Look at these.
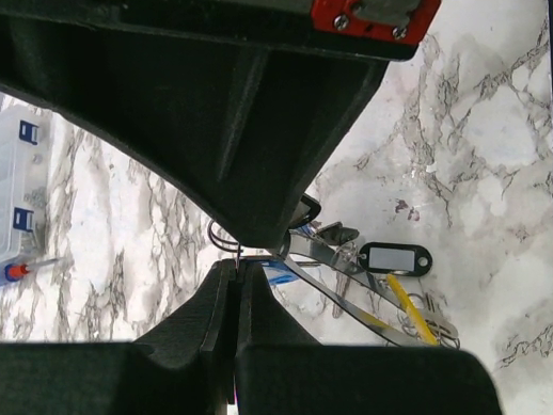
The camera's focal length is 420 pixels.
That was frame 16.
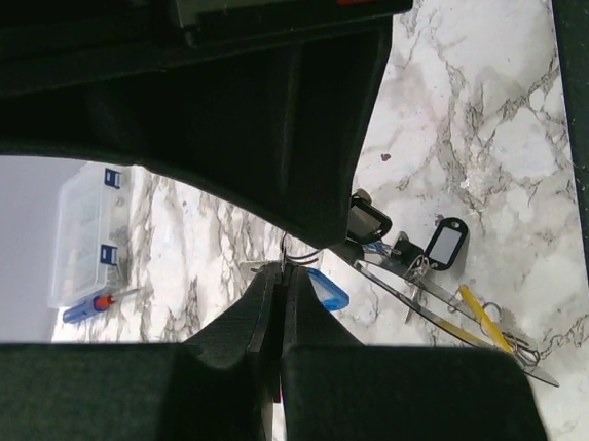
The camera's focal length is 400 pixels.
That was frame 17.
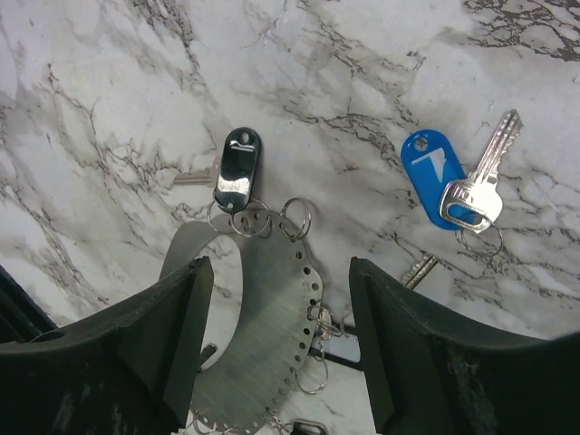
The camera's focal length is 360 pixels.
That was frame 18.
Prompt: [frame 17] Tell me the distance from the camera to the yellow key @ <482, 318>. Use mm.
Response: around 273 mm

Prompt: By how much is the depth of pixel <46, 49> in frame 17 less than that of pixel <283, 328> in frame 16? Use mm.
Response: 21 mm

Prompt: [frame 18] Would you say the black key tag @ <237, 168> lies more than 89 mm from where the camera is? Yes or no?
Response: yes

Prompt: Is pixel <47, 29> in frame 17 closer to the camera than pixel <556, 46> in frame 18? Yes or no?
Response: yes

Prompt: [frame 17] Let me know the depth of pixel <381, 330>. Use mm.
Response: around 324 mm

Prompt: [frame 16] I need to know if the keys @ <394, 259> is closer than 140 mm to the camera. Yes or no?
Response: no

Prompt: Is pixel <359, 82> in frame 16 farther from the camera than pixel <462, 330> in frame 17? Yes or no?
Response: no

